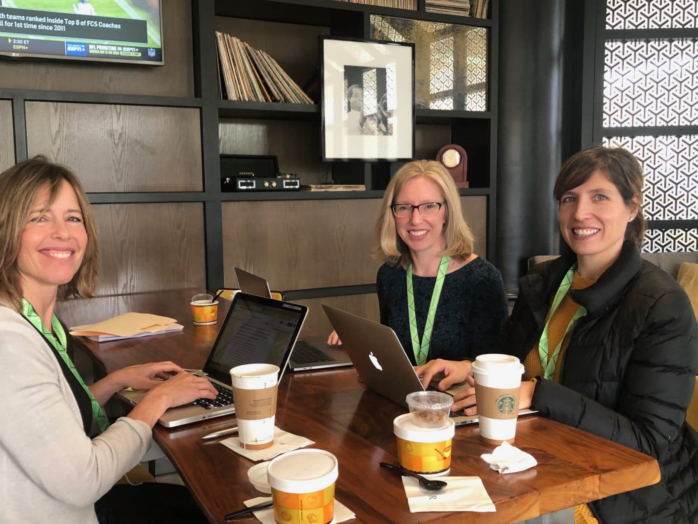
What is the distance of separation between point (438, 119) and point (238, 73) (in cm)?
133

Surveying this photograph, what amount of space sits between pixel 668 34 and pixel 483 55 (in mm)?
1367

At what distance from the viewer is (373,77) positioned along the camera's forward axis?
133 inches

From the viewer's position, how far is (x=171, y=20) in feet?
10.1

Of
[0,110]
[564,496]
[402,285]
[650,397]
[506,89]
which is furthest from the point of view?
[506,89]

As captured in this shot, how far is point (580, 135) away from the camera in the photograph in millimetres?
4048

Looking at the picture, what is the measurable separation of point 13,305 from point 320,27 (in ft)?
9.67

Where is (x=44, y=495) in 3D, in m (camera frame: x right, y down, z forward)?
(-0.52, 0.40, 1.05)

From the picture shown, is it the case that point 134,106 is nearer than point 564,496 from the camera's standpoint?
No

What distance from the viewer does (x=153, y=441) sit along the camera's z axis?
124cm

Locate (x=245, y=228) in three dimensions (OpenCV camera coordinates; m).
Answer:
(-0.55, -0.18, 3.26)

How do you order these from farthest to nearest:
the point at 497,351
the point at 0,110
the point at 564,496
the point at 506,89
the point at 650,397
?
the point at 506,89 > the point at 0,110 > the point at 497,351 > the point at 650,397 > the point at 564,496

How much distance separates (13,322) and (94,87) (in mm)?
2222

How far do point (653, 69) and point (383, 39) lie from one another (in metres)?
1.95

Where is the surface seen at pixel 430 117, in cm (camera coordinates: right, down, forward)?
(50, -88, 371)

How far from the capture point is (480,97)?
3.73m

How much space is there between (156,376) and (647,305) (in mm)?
1167

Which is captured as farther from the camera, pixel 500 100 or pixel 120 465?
pixel 500 100

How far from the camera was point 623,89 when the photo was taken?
4050 mm

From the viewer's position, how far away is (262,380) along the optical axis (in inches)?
42.8

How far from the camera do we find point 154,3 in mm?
2978

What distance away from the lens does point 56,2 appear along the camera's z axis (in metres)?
2.81
